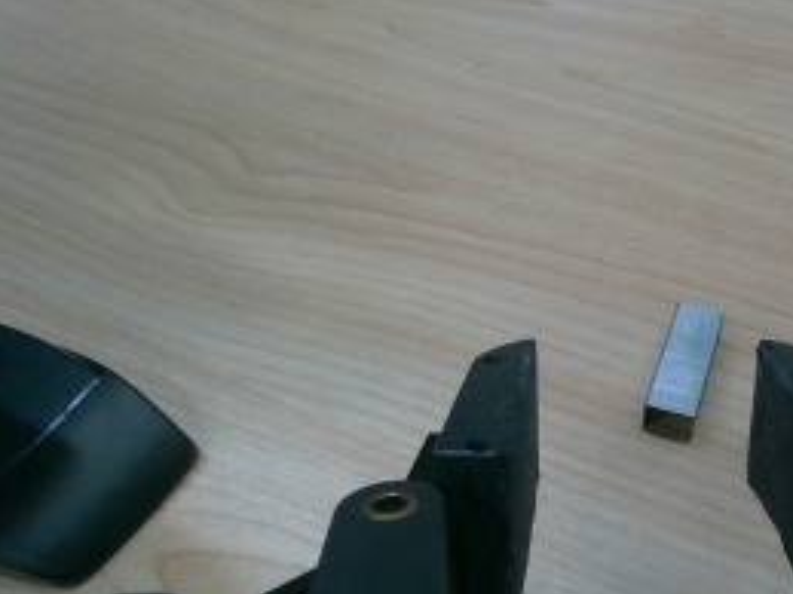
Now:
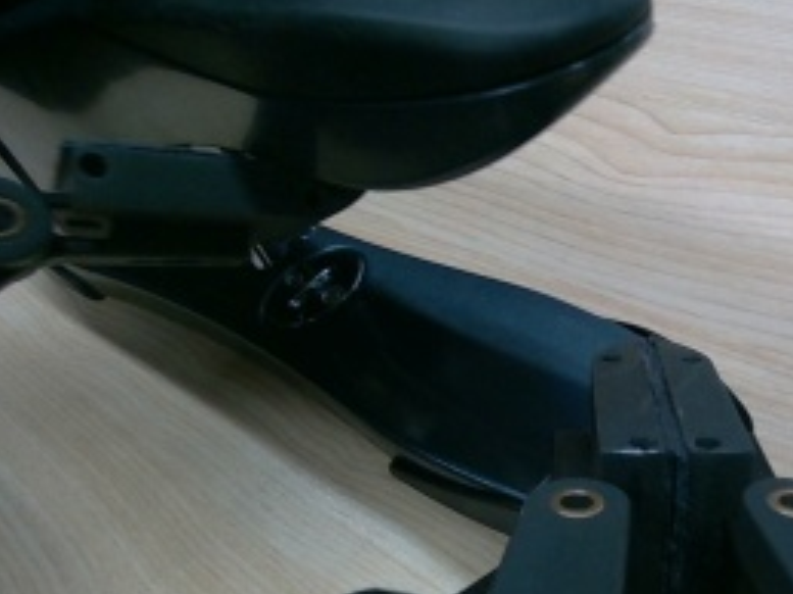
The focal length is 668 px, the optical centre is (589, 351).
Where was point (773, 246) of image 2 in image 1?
[289, 284]
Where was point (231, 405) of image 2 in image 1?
out of view
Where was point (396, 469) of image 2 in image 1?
out of view
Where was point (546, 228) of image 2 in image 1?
[97, 264]
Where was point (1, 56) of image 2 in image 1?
out of view
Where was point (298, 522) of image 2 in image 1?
out of view
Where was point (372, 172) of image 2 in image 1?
moved
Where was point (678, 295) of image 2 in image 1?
[190, 330]
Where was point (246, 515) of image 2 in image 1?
out of view
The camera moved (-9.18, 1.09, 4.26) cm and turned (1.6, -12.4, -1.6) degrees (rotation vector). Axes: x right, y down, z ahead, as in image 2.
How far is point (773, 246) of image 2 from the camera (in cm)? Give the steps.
Same point in image 1: (289, 284)
Lens distortion: small
Without the rotation = (289, 284) rotated by (-1.6, 12.4, 1.6) degrees = (452, 301)
Disparity in x = 452 - 773 = -321 px
Pixels from centre = 452 - 589 = -137 px
Depth = (focal length * move right - pixels from centre * move ahead) / disparity = (668 * (-9.18) - (-137) * 4.26) / (-321) = (-6132.24 - (-583.62)) / (-321) = -5548.62 / (-321) = 17.3 cm
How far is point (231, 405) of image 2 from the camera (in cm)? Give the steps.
Same point in image 1: out of view, so can't triangulate
Depth: about 16.3 cm
